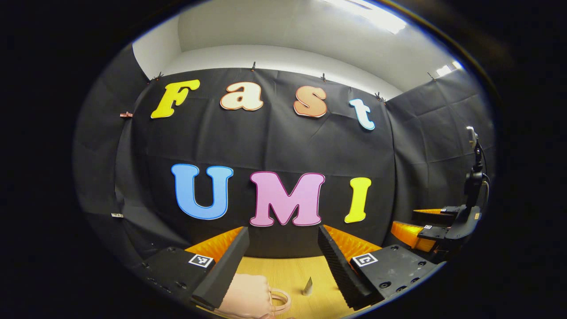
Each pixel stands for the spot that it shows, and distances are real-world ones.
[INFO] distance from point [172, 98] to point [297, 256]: 48.2 inches
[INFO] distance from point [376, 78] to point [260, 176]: 99.6 inches
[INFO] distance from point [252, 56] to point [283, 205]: 73.5 inches
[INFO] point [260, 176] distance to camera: 23.3 inches
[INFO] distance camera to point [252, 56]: 49.4 inches
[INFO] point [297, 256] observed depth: 23.1 inches
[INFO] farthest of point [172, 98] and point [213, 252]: Point [172, 98]
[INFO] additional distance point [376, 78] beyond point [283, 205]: 38.6 inches
